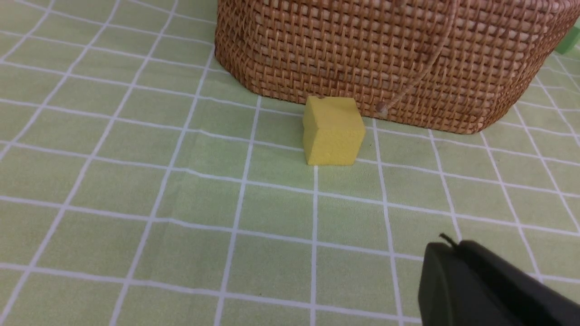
Please report the distance between the lens and the yellow cube located at x=333, y=131.
[a] 53.7cm
[b] 27.4cm
b
Distance of the yellow cube located at x=333, y=131 relative to point x=51, y=183?
[a] 8.6cm
[b] 17.4cm
b
What depth does the camera see point x=102, y=269 at?
[a] 20.9cm
[b] 9.7cm
a
Let me know the depth of point x=51, y=183.
[a] 13.8cm
[b] 71.7cm
[c] 23.9cm
[d] 41.4cm
c
Say the depth of point x=54, y=271.
[a] 36.5cm
[b] 6.2cm
[c] 11.2cm
[d] 20.3cm
d
Let me know the depth of point x=49, y=122.
[a] 27.4cm
[b] 12.5cm
a
Determine the additional camera distance of point x=292, y=138 over point x=24, y=259.
[a] 11.3cm
[b] 21.4cm
a
